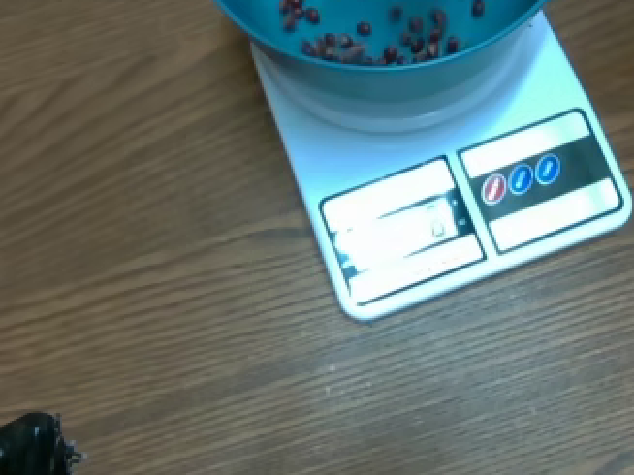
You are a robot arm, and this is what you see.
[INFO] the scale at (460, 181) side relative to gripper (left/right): Right
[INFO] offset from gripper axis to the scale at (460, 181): Right by 42 millimeters / down by 44 millimeters
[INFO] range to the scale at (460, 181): 310 millimeters
